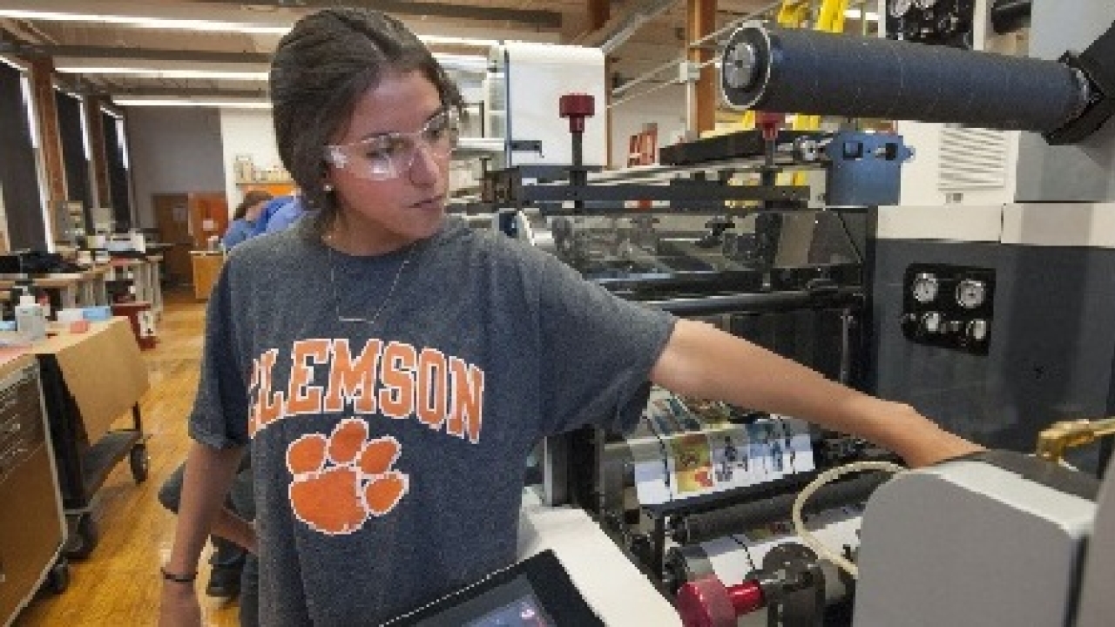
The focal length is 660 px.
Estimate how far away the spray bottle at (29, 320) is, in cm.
267.6
